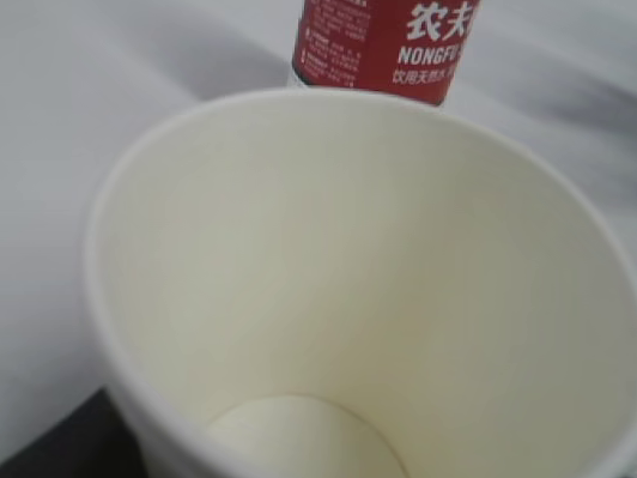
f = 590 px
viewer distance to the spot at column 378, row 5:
17 cm
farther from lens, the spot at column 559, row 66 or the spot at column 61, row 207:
The spot at column 559, row 66
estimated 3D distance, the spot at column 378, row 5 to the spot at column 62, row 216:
12 cm
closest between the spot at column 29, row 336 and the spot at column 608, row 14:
The spot at column 29, row 336
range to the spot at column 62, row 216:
18 cm
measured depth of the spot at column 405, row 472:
13 cm
